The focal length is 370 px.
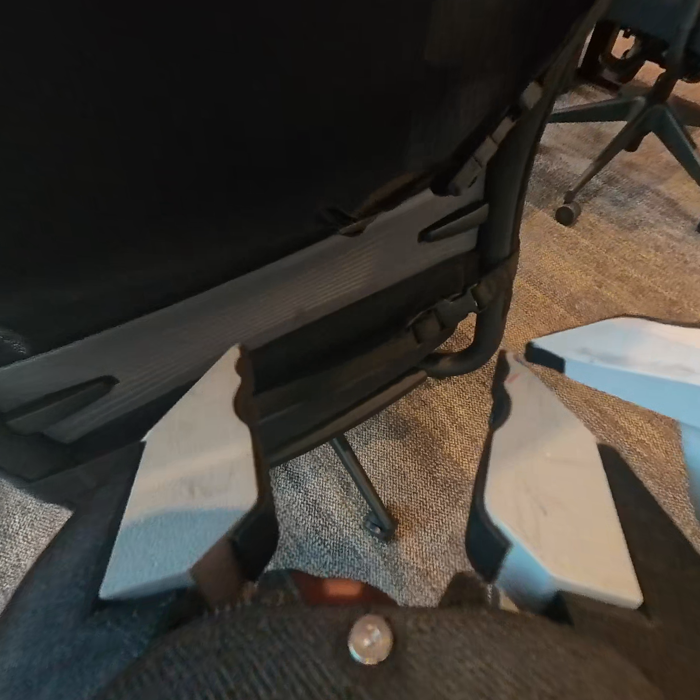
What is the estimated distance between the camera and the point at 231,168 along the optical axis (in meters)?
0.181

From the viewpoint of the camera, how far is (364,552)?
701 mm

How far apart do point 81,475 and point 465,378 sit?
76.7 cm

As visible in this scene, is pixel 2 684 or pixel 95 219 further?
pixel 95 219

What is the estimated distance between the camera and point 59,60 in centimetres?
13.0

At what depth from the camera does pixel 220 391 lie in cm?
10.6

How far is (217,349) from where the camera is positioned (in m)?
0.309

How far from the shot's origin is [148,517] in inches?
2.75

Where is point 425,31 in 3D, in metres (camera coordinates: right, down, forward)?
(0.035, -0.139, 0.175)

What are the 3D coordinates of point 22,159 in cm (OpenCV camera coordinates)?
(-11.3, -6.5, 14.3)

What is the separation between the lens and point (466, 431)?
810 millimetres

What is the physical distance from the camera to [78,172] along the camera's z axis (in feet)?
0.509

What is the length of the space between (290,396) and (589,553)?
12.65 inches

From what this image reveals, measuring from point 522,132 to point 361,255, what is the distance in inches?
5.74

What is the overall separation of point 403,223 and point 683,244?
118.6 centimetres

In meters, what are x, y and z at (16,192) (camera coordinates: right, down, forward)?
(-0.121, -0.056, 0.150)

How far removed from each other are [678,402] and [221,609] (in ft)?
0.341

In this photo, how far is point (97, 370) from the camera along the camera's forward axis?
0.897 feet

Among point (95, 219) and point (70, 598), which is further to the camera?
point (95, 219)

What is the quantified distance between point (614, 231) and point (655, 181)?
28.5 centimetres
